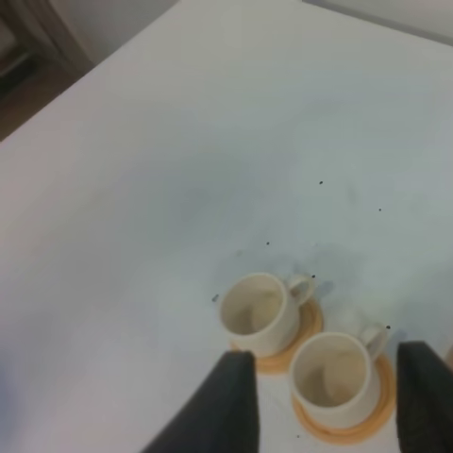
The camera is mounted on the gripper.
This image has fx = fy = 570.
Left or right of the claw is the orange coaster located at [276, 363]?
left
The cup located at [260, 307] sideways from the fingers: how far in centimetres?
left 2.8
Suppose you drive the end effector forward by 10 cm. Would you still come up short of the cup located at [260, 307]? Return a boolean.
true
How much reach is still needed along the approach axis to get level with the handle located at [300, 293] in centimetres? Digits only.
30.2
